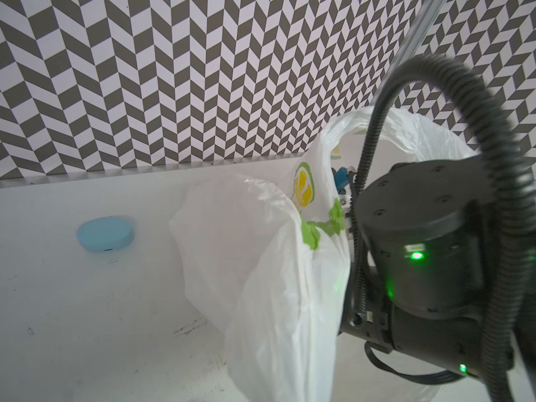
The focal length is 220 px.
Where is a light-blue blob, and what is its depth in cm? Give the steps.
Pixel: (103, 233)
Edge pixels: (102, 217), (107, 250)
Size in pixels = sqrt((107 - 102)^2 + (250 - 217)^2) = 33 px
Physical size ≈ 4.7 cm
Depth = focal length * physical size / size in pixels = 220 * 4.7 / 33 = 31.3 cm
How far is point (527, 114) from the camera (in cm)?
44.9
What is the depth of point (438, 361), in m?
0.127
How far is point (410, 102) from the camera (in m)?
0.618
